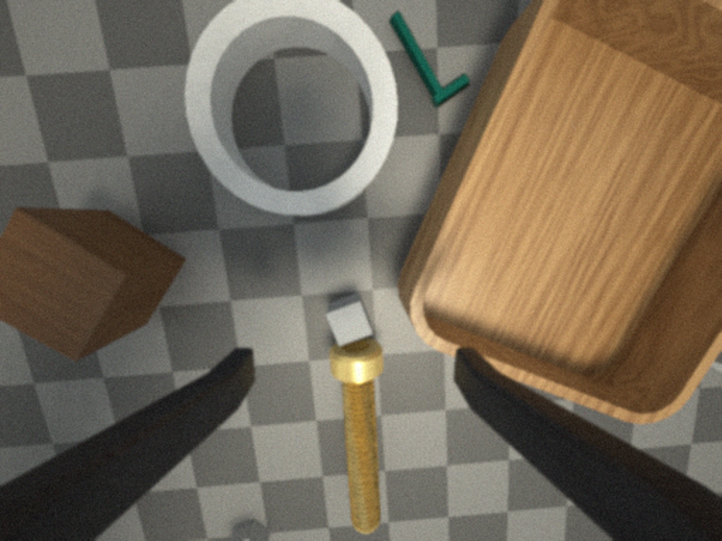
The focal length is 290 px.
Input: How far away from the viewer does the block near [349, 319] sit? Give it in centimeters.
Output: The block near [349, 319] sits about 16.0 centimeters away.
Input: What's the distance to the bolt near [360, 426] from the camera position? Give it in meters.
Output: About 0.167 meters from the camera.
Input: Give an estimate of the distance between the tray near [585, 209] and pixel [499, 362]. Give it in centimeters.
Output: 10.6 centimeters
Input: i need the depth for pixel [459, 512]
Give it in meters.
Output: About 0.210 meters from the camera.
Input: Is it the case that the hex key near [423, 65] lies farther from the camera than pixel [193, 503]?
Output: nope
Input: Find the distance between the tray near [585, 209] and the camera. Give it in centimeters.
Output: It's about 17.0 centimeters away.
